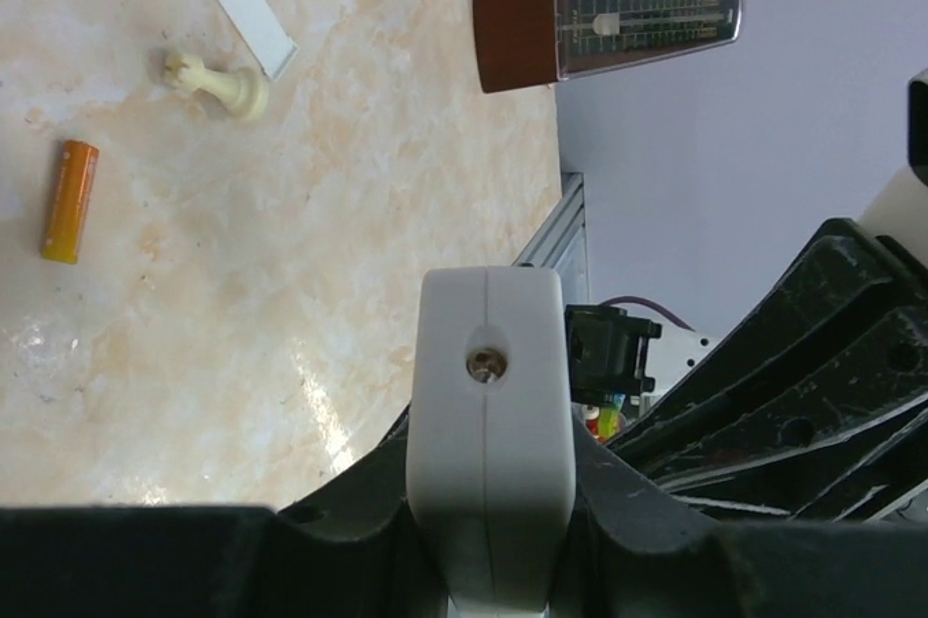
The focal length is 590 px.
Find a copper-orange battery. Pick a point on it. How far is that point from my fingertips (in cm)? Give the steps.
Where the fingertips would meet: at (496, 406), depth: about 14.9 cm
Copper-orange battery: at (81, 154), depth: about 20.8 cm
Ahead = object depth - fingertip depth = 20.8 - 14.9 = 5.9 cm
Right of the fingertips: about -14.7 cm
Down from the fingertips: about -8.1 cm
Distance = sqrt(ahead^2 + right^2 + down^2) = sqrt(5.9^2 + (-14.7)^2 + (-8.1)^2) = 17.8 cm
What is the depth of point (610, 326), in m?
0.50
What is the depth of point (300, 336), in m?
0.34
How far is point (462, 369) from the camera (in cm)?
7.5
